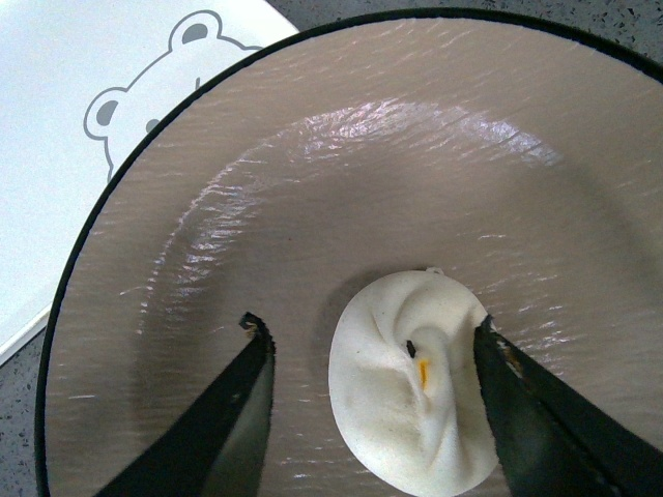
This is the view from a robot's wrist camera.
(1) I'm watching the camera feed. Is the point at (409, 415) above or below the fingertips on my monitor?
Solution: Below
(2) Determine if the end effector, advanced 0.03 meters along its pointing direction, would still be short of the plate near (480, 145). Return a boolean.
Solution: True
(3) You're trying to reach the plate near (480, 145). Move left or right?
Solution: Right
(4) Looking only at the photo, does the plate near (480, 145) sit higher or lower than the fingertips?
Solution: Higher
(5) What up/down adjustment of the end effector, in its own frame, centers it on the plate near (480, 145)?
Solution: Up by 0.034 meters
